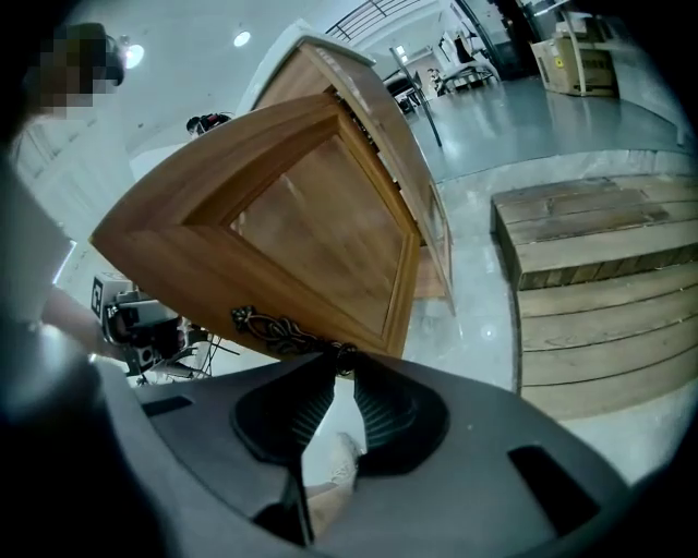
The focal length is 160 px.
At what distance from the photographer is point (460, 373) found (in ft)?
1.361

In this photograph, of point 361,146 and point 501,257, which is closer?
point 361,146

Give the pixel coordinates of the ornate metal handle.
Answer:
(286, 327)

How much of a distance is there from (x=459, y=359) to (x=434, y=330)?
0.438 ft

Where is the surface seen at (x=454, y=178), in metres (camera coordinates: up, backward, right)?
(0.359, -0.493, 0.388)

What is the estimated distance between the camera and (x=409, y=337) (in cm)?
59.2

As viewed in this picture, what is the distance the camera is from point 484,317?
0.457m

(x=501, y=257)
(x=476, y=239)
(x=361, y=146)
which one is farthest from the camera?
(x=476, y=239)

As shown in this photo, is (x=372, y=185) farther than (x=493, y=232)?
No

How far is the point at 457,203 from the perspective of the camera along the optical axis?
0.551 m

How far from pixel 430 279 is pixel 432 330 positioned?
194 millimetres

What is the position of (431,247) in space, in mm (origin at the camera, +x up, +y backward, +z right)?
(56, -311, 168)

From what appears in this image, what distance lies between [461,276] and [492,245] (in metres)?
0.199

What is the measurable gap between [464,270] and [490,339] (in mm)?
285

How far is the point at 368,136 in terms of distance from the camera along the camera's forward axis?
0.198 m

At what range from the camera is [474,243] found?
2.010 ft

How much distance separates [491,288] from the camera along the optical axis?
19.17 inches

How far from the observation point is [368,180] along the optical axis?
228mm
